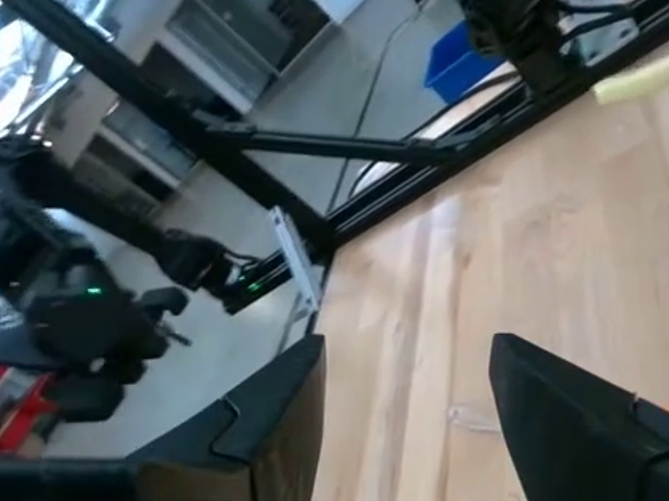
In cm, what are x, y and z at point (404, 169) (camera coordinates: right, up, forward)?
(9.2, 10.4, 67.1)

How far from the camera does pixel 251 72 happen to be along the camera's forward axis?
563.7 centimetres

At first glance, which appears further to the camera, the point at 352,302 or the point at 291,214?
the point at 291,214

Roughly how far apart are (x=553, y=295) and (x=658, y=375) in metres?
0.107

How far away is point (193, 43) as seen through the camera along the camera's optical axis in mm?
5454

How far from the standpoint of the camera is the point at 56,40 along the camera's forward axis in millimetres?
594

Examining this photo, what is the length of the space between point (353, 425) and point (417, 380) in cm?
7.9

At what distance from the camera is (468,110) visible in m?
0.674

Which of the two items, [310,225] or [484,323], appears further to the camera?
[310,225]

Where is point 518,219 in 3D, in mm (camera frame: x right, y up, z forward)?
(170, 29, 471)

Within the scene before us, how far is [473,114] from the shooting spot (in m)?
0.615

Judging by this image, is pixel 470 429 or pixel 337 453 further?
pixel 337 453

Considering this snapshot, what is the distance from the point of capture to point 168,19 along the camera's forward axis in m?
5.330

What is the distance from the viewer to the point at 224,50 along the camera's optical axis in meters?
5.533

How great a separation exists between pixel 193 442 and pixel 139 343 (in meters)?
0.388

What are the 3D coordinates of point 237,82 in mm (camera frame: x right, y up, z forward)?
(-1035, 1802, 5631)

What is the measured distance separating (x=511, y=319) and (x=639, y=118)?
0.674 feet

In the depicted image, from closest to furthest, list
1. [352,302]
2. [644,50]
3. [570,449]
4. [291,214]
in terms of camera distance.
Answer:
[570,449] → [644,50] → [352,302] → [291,214]

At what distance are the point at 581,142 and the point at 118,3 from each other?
18.536ft

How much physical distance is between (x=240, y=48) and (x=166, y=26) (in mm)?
745

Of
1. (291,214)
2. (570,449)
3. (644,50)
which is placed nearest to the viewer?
(570,449)

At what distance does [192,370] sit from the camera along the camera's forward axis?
332.4cm

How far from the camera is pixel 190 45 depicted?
5.454m
